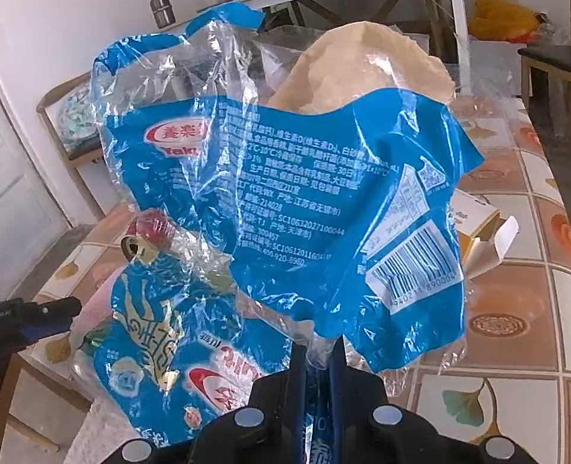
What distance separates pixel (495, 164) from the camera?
14.2 inches.
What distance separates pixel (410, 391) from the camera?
7.8 inches.
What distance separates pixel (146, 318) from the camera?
5.8 inches.
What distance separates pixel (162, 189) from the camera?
4.7 inches.
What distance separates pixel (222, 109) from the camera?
4.2 inches.
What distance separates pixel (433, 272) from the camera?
4.1 inches.
